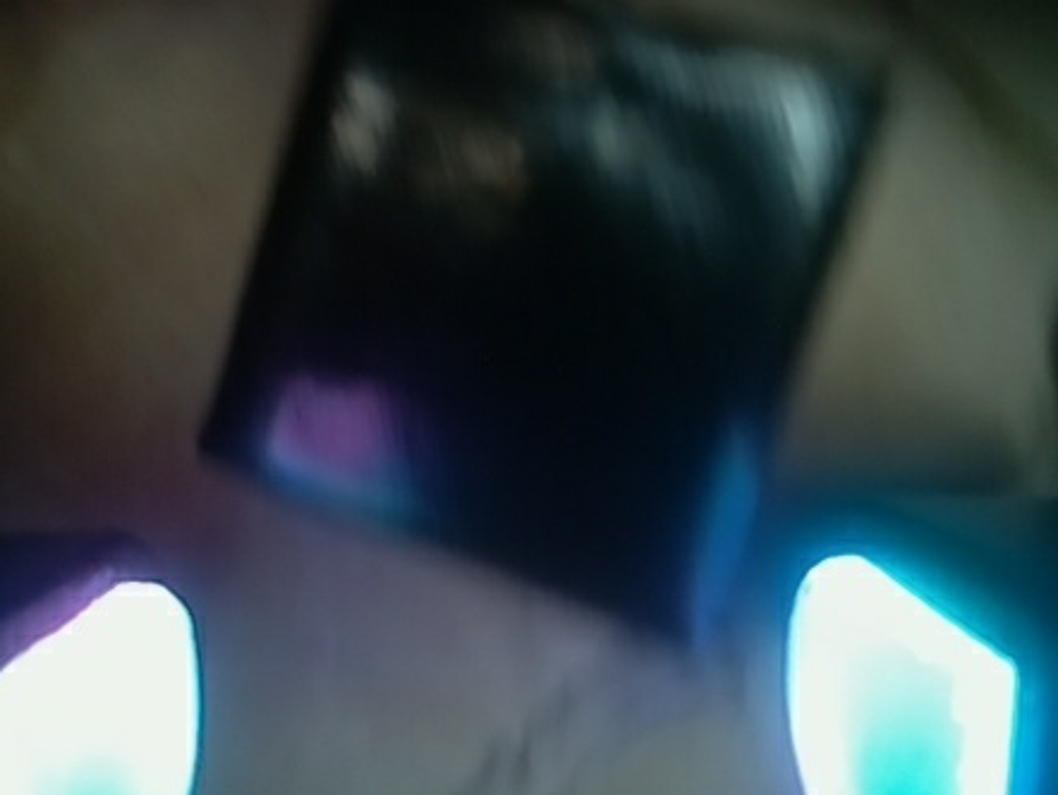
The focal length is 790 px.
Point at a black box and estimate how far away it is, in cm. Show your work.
Location: (554, 326)
Endpoints: (449, 545), (621, 7)
Size in pixels = sqrt((621 - 449)^2 + (545 - 7)^2) = 565 px
Physical size ≈ 6.0 cm
Distance from the camera = focal length * physical size / size in pixels = 790 * 6.0 / 565 = 8.4 cm
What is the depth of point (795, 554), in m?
0.082
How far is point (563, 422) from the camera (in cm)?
8.4
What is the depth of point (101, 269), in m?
0.088
